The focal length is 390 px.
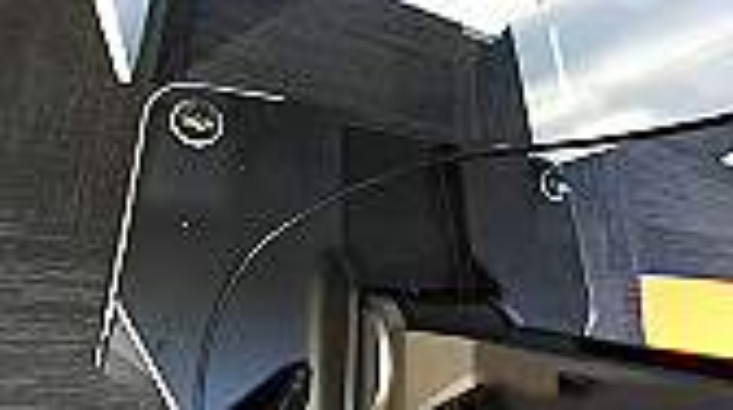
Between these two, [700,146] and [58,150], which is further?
[700,146]

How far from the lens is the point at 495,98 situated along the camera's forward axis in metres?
1.014

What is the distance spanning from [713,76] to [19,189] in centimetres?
96.5

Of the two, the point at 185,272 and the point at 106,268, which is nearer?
the point at 185,272

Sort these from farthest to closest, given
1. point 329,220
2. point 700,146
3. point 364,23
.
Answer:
point 700,146, point 364,23, point 329,220

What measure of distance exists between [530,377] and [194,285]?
308 mm

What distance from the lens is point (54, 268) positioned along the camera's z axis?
573 millimetres

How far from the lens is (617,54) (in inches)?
23.92

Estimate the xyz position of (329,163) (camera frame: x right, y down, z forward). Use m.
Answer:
(-0.040, -0.065, 0.491)

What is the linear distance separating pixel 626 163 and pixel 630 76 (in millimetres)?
659

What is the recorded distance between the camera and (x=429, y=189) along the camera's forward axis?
592 millimetres

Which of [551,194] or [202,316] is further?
[551,194]

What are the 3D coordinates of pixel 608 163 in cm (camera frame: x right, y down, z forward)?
(70.2, -14.8, 110.6)

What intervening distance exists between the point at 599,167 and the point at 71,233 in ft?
4.016

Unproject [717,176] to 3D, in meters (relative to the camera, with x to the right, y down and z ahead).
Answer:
(1.213, -0.133, 1.322)

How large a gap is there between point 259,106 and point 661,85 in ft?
1.831

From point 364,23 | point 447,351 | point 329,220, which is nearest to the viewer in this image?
point 447,351

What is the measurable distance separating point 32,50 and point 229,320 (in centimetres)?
56.4

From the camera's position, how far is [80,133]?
0.613 metres

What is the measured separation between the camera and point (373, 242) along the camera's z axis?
515mm

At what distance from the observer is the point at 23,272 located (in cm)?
55.7

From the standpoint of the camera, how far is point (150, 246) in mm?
380

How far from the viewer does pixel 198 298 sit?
384mm
